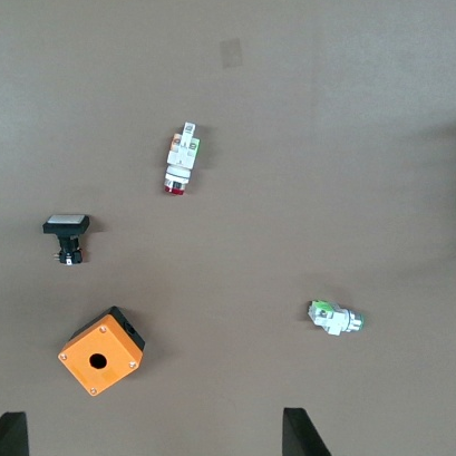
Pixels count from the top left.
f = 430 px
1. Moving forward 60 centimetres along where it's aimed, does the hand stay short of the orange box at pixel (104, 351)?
no
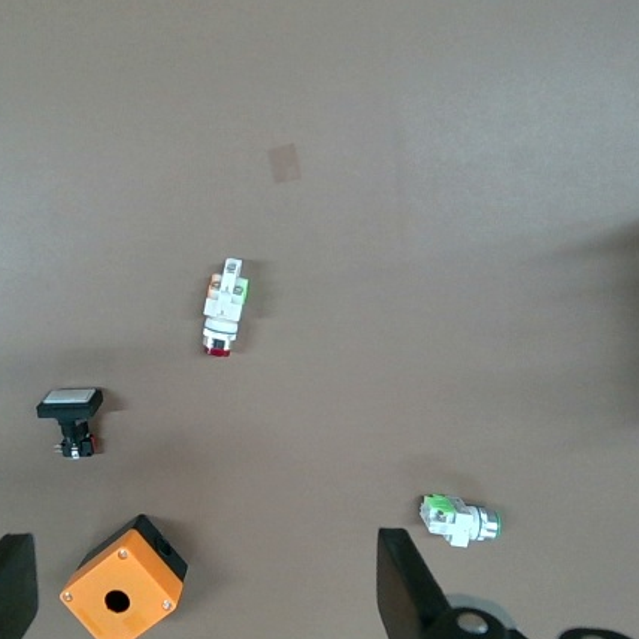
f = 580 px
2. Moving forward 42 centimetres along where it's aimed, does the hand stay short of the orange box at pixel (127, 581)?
no
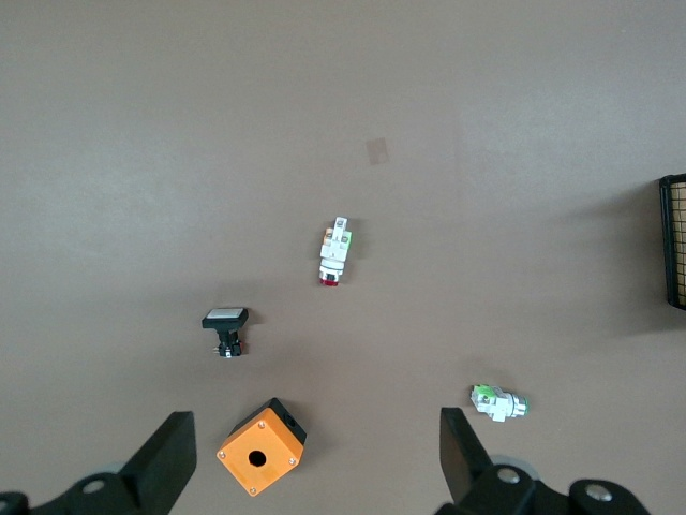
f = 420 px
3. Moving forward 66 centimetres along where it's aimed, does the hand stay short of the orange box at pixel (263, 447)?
no
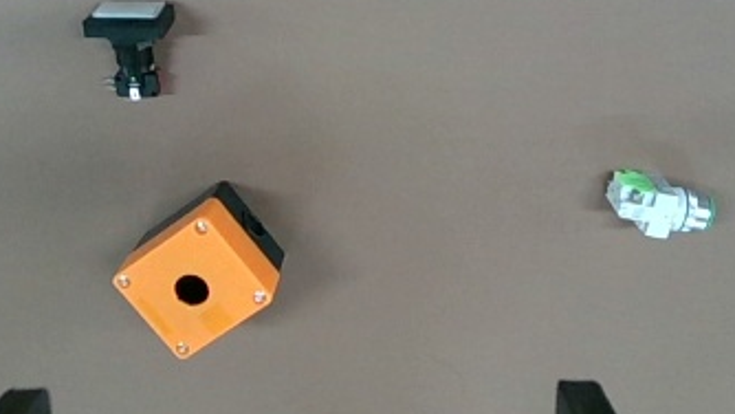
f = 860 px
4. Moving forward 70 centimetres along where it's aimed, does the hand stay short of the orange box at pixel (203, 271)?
no
